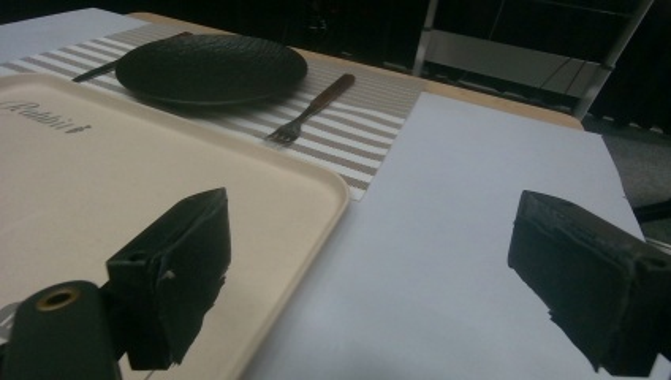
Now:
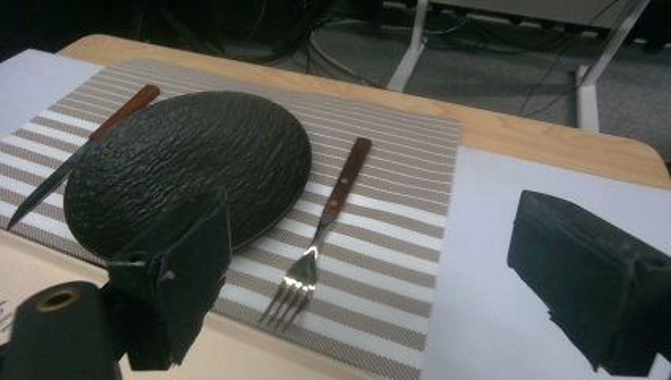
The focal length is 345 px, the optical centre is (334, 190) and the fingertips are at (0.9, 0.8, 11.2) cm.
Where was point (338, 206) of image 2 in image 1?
[321, 105]
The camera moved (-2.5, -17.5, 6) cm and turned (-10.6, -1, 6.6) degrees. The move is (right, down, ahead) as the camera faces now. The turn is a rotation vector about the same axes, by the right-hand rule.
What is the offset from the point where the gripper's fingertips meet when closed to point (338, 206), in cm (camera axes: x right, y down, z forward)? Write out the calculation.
In image 1: (321, 105)
Lens distortion: small
Corrected for the turn = (321, 105) rotated by (10.6, 1, -6.6) degrees = (312, 35)
Shift in y = 35 − 206 = -171 px
Pixels from centre = 35 − 190 = -155 px
Depth = (focal length × move down − pixels from centre × move ahead) / shift = (345 × (-17.5) − (-155) × 6) / (-171) = (-6037.5 − (-930)) / (-171) = -5107.5 / (-171) = 29.9 cm
Right of the camera = (x − centre x) × depth / focal length = (338 − 334) × 29.9 / 345 = 0.3 cm
Down from the camera = (y − centre y) × depth / focal length = (206 − 190) × 29.9 / 345 = 1.4 cm
From the fingertips = (right, down, depth) − fingertips = (0.3, 1.4, 29.9) − (0.9, 0.8, 11.2) = (-0.6, 0.6, 18.7) cm
Would closing now pinch that exact spot? no
